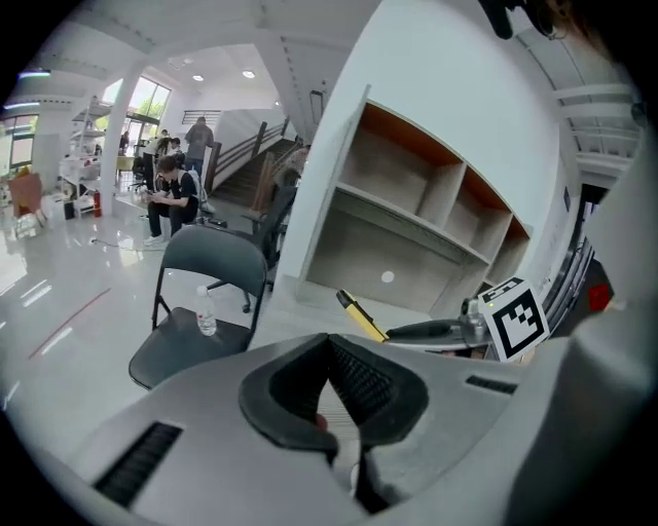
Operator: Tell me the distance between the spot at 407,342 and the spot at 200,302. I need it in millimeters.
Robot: 590
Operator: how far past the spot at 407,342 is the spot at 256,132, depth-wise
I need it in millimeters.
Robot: 3350
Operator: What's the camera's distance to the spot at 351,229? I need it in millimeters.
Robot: 490
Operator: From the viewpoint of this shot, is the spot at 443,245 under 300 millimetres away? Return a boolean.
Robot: false
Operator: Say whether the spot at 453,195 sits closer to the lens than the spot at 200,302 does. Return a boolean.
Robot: true
